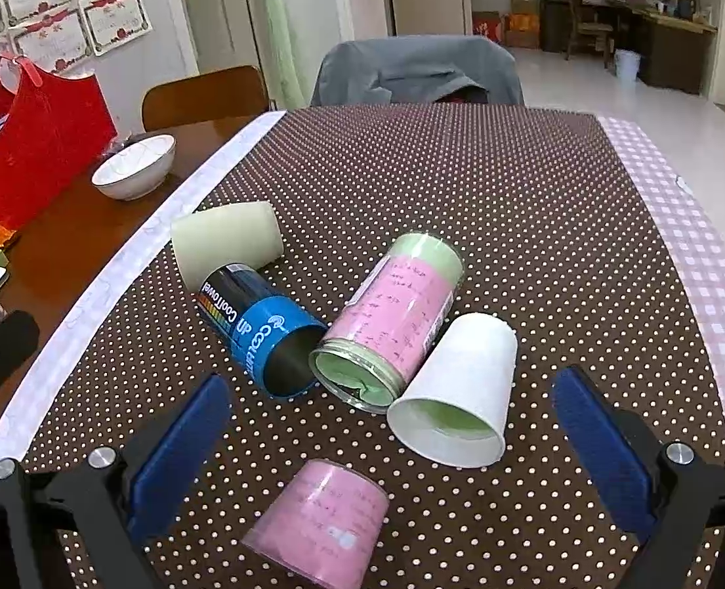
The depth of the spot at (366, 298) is 0.278 m.
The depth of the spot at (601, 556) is 0.176 m.
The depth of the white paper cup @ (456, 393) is 0.211 m.
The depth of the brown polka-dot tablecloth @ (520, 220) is 0.411 m.
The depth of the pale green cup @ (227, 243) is 0.363 m.
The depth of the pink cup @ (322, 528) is 0.171 m.
